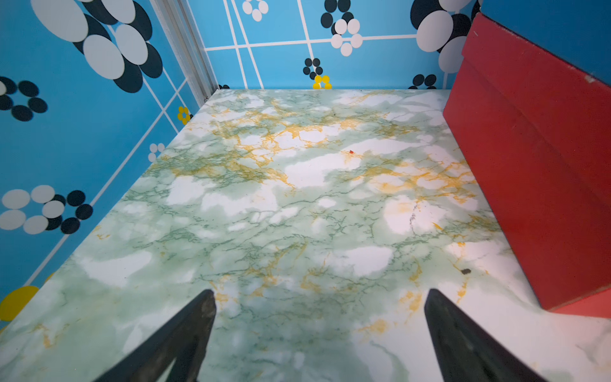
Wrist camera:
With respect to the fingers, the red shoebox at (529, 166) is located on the right.
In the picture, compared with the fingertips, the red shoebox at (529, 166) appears higher.
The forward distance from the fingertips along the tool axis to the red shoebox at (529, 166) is 4 in.
